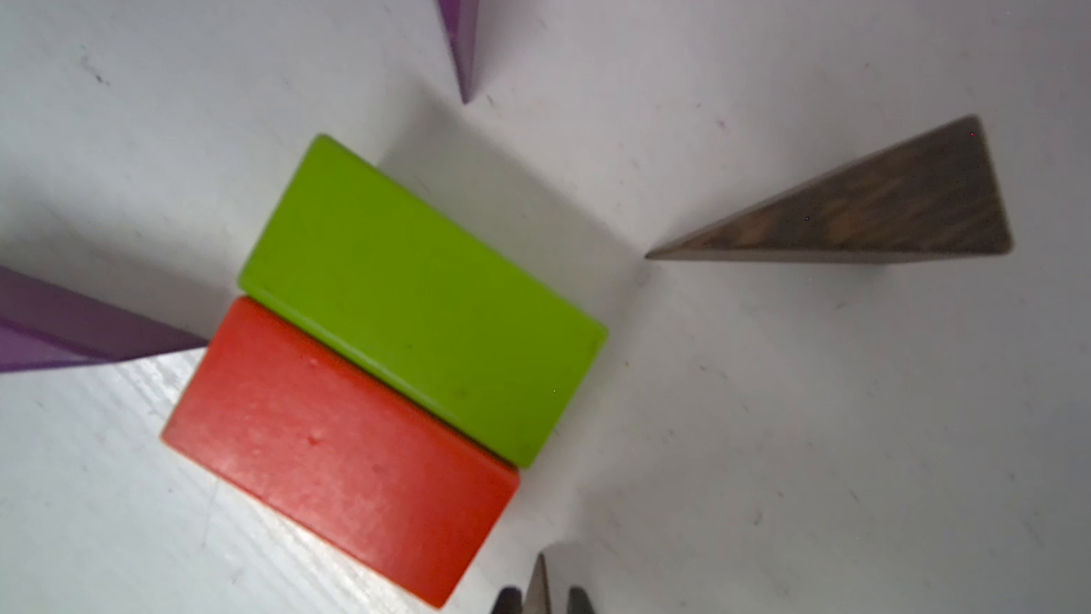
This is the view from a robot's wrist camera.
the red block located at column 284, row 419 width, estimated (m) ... 0.029
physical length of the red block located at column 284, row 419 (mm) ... 60
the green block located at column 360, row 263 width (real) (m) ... 0.029
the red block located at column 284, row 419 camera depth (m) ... 0.087
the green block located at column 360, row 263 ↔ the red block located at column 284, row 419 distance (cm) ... 3.0
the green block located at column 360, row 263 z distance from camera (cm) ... 8.5
